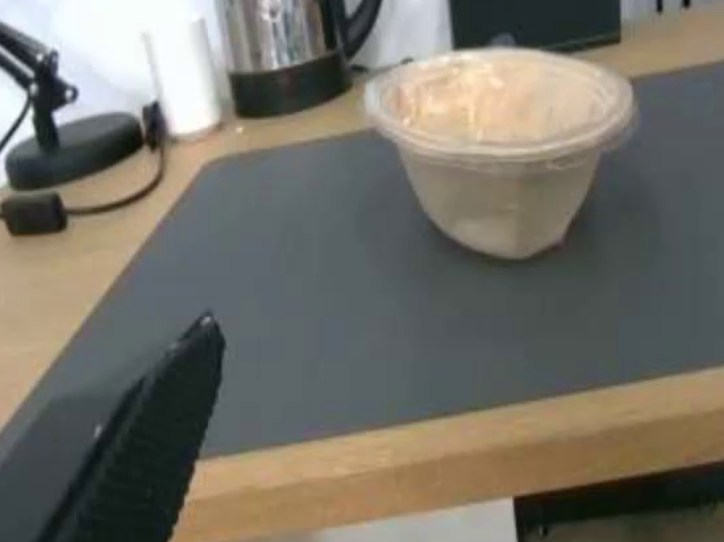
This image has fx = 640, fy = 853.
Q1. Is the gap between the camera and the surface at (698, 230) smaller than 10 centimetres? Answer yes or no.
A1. no

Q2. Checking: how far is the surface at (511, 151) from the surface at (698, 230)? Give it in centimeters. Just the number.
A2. 12.8

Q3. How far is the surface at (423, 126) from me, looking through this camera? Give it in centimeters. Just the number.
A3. 44.8

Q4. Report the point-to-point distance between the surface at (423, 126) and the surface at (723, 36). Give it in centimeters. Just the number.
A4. 42.2

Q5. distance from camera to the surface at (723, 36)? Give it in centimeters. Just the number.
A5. 65.4

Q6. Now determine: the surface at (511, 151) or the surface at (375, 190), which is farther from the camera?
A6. surface at (375, 190)

